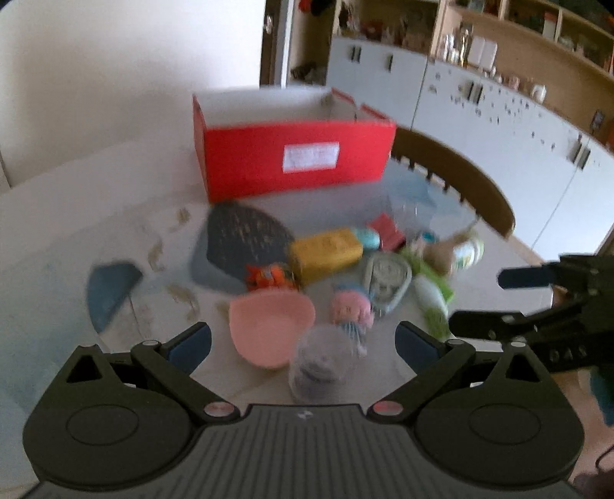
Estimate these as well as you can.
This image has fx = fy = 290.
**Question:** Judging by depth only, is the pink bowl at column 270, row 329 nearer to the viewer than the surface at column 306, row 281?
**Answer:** yes

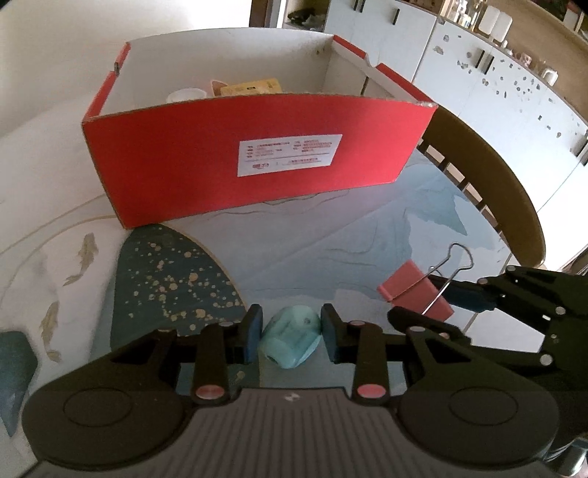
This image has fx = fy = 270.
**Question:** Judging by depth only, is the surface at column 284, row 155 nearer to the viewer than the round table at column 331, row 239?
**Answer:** yes

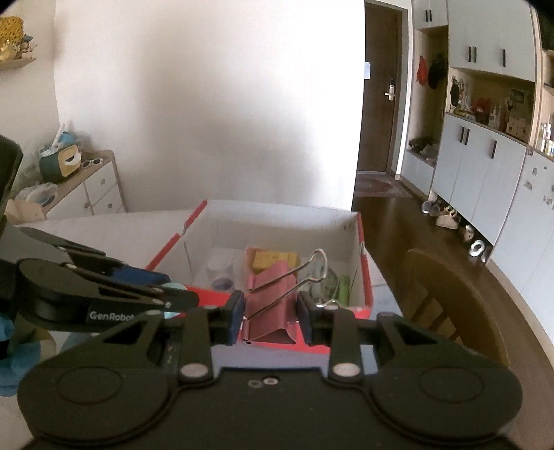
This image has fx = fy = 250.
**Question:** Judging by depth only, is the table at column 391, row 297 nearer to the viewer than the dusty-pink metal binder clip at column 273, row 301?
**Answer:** no

